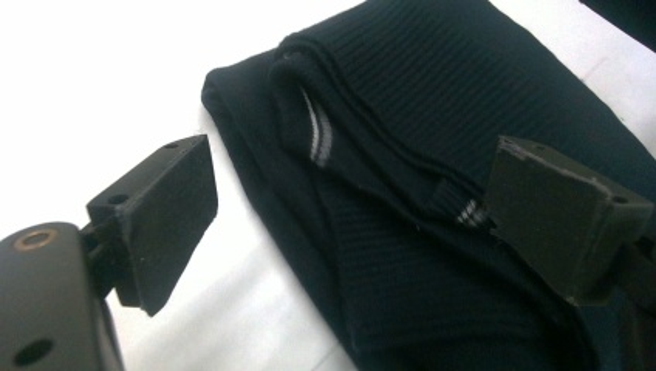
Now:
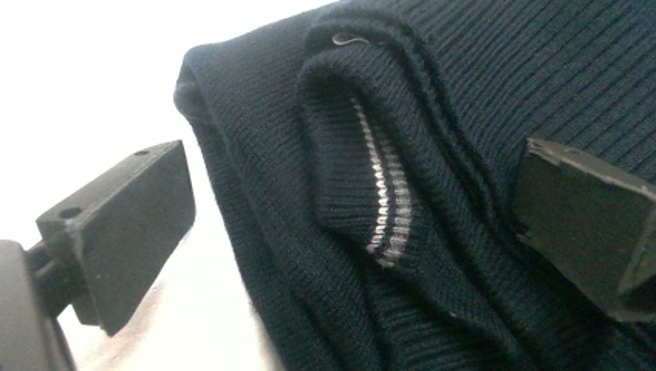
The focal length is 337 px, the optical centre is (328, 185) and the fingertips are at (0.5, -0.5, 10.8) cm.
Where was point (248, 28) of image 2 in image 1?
[242, 57]
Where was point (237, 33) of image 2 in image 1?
[237, 60]
